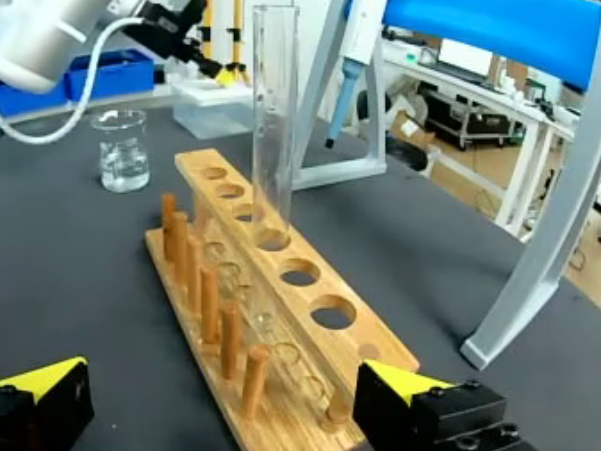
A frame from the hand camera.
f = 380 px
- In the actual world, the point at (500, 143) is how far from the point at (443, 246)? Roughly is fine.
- I'd say 3.67 m.
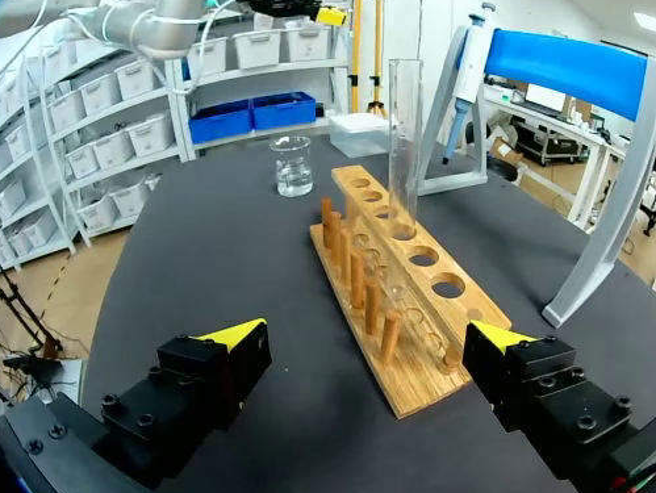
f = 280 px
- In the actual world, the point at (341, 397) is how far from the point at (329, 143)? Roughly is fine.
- I'd say 0.58 m.
